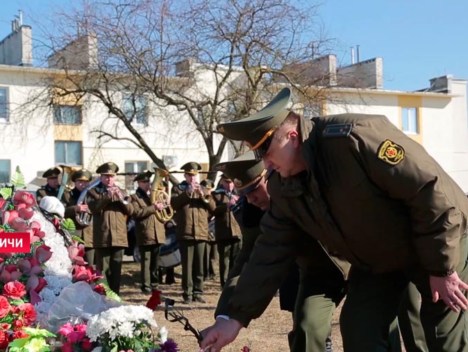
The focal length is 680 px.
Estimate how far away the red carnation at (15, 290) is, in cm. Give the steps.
Endpoints: (2, 291), (26, 291)
Real size ~ 16.9 cm
Size in pixels = 26 - 2 = 24 px
Distance = focal length * real size / size in pixels = 680 * 16.9 / 24 = 478.8 cm
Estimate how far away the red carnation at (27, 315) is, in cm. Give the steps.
Endpoints: (23, 303), (32, 324)
Real size ~ 15.1 cm
Size in pixels = sqrt((32 - 23)**2 + (324 - 303)**2) = 23 px
Distance = focal length * real size / size in pixels = 680 * 15.1 / 23 = 446.4 cm
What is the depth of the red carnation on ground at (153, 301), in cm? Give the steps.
Endpoints: (159, 290), (150, 309)
Real size ~ 12.0 cm
Size in pixels = sqrt((159 - 150)**2 + (309 - 290)**2) = 21 px
Distance = focal length * real size / size in pixels = 680 * 12.0 / 21 = 388.6 cm
